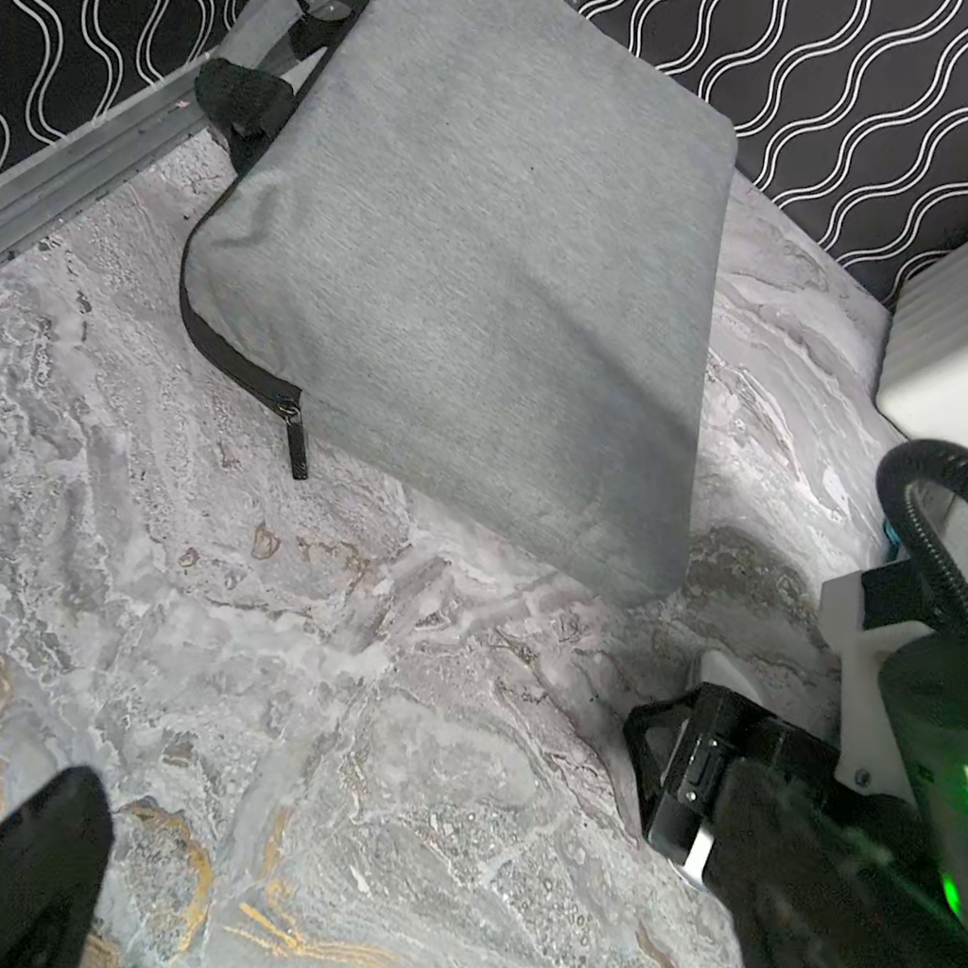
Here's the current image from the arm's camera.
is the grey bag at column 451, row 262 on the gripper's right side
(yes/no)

yes

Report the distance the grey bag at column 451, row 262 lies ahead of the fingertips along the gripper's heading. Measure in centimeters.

Estimated 29.7 cm.

